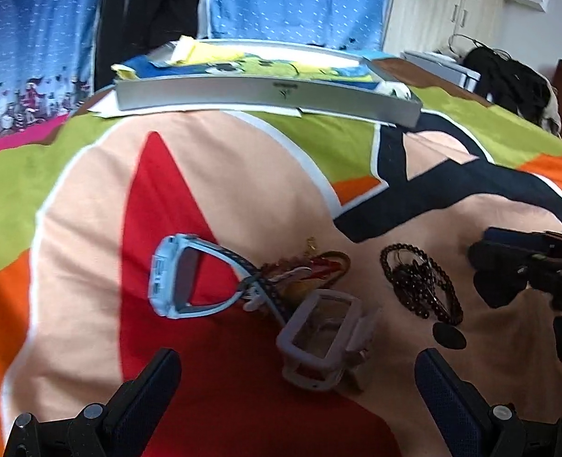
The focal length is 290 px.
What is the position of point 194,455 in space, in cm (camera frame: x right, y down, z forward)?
(-4.1, 10.0, 9.4)

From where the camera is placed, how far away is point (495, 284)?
223mm

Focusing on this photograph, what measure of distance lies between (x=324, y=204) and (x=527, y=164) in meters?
0.402

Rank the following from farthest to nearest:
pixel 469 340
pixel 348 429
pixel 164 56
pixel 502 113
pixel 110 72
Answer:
pixel 110 72 > pixel 502 113 > pixel 164 56 > pixel 469 340 > pixel 348 429

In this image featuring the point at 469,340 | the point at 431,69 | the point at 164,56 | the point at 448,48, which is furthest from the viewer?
the point at 448,48

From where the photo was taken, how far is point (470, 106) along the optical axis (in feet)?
1.486

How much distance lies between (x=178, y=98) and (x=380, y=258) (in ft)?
0.831

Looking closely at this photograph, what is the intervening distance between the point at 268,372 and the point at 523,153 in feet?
1.752

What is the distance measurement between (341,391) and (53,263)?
0.733 feet

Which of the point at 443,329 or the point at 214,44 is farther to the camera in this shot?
the point at 214,44

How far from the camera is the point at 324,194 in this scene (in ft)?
0.838

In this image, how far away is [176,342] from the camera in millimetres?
163

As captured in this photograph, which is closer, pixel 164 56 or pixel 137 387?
pixel 137 387

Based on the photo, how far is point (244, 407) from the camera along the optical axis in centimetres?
12.5

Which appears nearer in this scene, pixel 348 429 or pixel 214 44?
pixel 348 429

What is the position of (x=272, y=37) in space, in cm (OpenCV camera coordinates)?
(-4.0, -70.1, 87.1)

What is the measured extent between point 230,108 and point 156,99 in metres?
0.081

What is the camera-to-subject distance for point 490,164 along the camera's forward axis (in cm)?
32.0

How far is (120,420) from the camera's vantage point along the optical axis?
0.188 ft

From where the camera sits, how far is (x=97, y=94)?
1.248 ft

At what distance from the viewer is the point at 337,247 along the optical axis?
0.797 feet

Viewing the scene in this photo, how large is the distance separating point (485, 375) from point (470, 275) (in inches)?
5.20

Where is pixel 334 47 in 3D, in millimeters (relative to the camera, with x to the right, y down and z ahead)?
(179, -665, 878)
